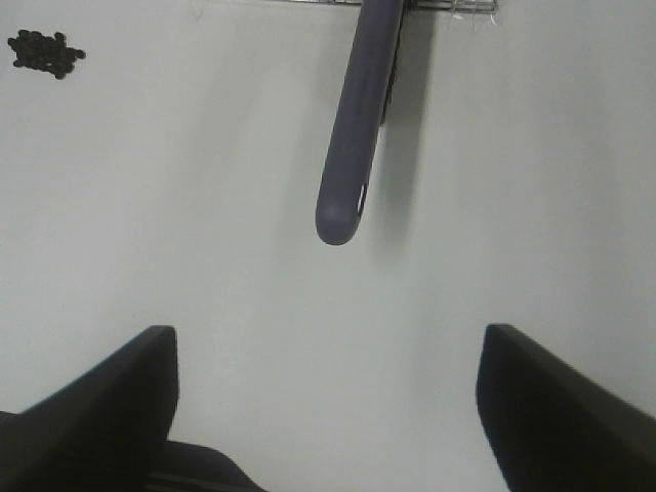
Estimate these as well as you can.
Input: Give the along-axis distance from the fingertip plane to the brush handle at (342, 192). I need it in inches.
Output: Looks like 7.2 inches.
Input: Looking at the image, how far left or right of the fingertips is the brush handle at (342, 192)? I need it in inches.
Output: For the brush handle at (342, 192): 0.5 inches to the right.
